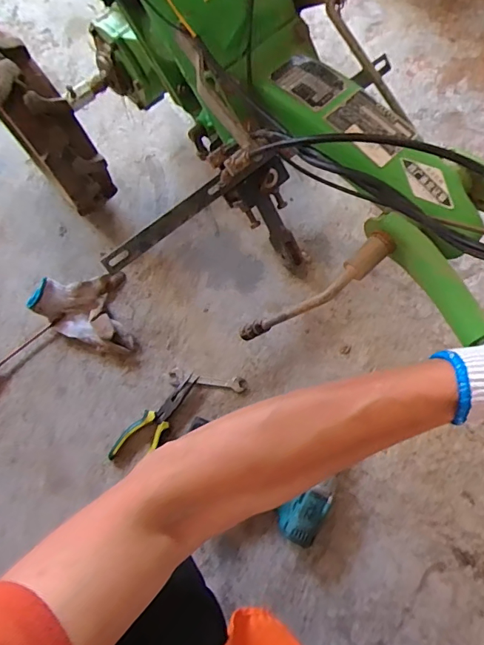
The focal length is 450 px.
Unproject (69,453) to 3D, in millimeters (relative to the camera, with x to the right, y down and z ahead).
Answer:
(-279, 213, 733)

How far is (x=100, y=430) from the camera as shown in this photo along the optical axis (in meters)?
0.751

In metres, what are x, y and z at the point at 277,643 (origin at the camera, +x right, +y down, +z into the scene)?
(0.042, 0.379, 0.535)

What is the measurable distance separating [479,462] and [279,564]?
1.202ft

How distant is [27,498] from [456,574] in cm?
68.7

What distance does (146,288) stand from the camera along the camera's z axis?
0.820 metres

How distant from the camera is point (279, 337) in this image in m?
0.799

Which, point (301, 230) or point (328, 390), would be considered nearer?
point (328, 390)

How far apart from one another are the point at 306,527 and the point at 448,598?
0.256 m

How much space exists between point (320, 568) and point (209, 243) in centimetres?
58.8

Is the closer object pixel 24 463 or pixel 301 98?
pixel 301 98

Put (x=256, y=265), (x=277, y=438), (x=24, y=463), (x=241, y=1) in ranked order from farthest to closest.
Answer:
(x=256, y=265) > (x=24, y=463) > (x=241, y=1) > (x=277, y=438)

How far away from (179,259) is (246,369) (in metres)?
0.238

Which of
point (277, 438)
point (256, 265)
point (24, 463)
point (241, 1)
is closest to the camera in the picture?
point (277, 438)

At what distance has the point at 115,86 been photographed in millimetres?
757

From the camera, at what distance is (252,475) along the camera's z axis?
305mm

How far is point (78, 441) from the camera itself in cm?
74.7

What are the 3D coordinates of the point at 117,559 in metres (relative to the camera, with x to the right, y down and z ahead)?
(-0.072, 0.136, 0.260)

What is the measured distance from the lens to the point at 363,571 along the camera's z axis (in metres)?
0.704

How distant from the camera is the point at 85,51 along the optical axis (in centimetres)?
97.4

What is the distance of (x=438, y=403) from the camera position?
0.312m

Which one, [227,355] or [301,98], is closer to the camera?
[301,98]

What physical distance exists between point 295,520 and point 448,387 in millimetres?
447
